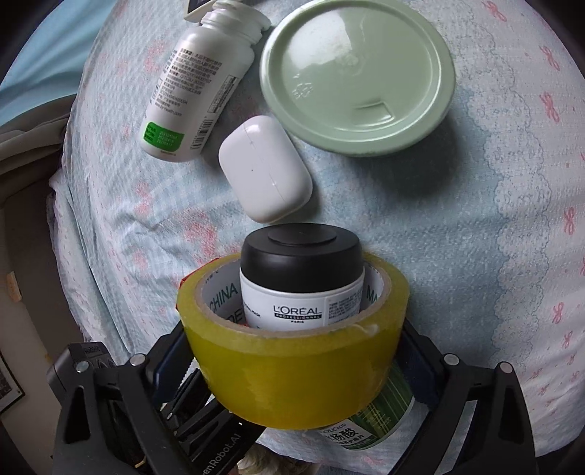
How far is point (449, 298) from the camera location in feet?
0.322

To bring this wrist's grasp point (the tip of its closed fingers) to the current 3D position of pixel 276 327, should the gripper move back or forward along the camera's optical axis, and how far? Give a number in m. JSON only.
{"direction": "back", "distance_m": 0.046}

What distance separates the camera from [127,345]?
1.893ft

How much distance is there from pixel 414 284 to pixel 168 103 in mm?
167

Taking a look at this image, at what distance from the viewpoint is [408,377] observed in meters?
0.076

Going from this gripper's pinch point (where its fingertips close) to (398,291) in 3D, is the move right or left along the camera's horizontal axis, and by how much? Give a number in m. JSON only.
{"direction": "right", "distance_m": 0.041}

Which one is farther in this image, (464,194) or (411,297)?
(411,297)

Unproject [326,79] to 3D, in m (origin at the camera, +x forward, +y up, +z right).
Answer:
(0.058, 0.057, 0.011)

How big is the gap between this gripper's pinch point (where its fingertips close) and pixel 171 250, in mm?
151

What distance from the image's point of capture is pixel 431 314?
0.349 ft

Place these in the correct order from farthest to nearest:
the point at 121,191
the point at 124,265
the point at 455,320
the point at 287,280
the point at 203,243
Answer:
the point at 124,265 → the point at 121,191 → the point at 203,243 → the point at 455,320 → the point at 287,280

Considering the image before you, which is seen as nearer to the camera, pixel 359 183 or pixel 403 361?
pixel 403 361

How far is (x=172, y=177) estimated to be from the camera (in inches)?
6.52

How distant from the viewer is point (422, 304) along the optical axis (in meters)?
0.108

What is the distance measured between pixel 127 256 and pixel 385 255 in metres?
0.353

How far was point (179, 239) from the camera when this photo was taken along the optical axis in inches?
7.44

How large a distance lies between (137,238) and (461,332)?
342mm

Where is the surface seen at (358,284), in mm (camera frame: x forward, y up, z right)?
(86, -14, 26)

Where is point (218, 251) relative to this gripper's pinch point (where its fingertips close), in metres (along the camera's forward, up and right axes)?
(0.039, 0.034, -0.059)

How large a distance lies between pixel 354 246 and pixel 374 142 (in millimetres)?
40

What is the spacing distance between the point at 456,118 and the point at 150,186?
9.74 inches

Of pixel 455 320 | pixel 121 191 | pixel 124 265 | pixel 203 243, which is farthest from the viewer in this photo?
pixel 124 265

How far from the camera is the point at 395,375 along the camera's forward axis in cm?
9.7

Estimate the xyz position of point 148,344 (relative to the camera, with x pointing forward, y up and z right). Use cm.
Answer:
(43.9, -23.9, -36.3)

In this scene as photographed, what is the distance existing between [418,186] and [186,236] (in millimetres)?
179

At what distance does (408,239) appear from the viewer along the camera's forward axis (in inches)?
3.96

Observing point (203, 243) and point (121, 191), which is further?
point (121, 191)
